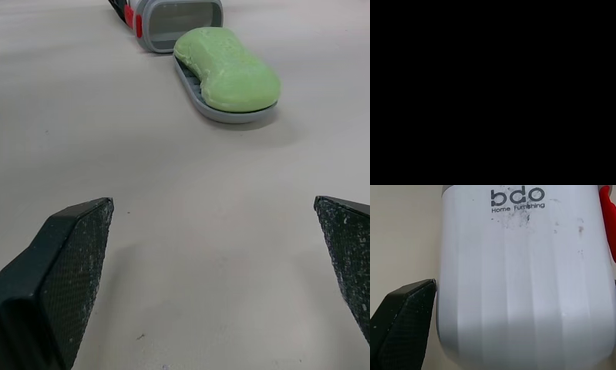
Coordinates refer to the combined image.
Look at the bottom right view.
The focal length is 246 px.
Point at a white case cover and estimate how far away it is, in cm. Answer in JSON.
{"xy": [527, 274], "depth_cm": 7.6}
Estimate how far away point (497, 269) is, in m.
0.078
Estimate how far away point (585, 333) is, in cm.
6.9
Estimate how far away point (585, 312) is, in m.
0.070
